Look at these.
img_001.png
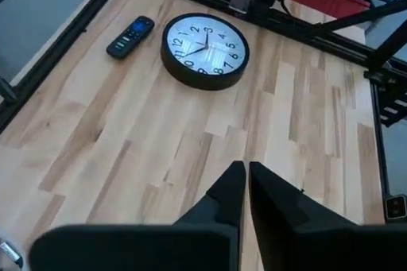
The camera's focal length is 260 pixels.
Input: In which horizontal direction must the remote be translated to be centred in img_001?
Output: right
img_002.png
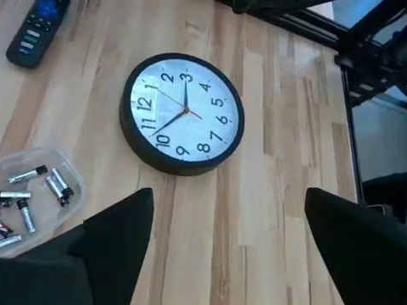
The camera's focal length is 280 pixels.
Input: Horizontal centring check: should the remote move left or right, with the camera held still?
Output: right
